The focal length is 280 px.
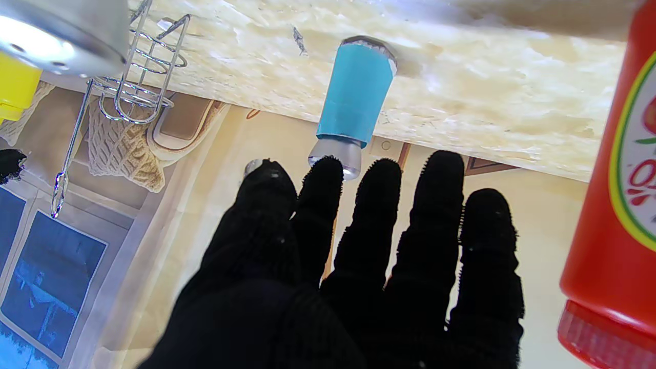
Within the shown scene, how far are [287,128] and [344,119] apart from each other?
317 millimetres

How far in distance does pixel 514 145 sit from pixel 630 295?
24.1cm

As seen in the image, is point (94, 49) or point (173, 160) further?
point (173, 160)

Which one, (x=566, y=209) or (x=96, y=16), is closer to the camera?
(x=96, y=16)

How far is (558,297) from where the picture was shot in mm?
339

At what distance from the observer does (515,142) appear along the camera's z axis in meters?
0.277

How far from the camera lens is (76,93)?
62.9 cm

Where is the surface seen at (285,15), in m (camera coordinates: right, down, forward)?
(-0.026, -0.114, 0.183)

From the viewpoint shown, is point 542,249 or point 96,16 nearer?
point 96,16

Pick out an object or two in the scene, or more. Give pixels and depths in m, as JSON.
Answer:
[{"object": "teal shaker", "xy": [354, 102], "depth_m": 0.180}, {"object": "red bottle", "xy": [623, 205], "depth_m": 0.091}]

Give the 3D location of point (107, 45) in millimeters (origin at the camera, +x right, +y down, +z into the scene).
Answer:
(-56, -37, 71)

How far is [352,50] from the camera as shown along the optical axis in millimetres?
182

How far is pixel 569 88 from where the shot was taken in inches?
6.54

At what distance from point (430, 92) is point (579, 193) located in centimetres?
26.3

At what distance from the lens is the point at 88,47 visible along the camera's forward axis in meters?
0.068

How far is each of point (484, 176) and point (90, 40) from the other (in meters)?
0.418

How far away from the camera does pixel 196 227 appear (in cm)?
48.5

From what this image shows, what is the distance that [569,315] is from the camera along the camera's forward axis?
3.95 inches
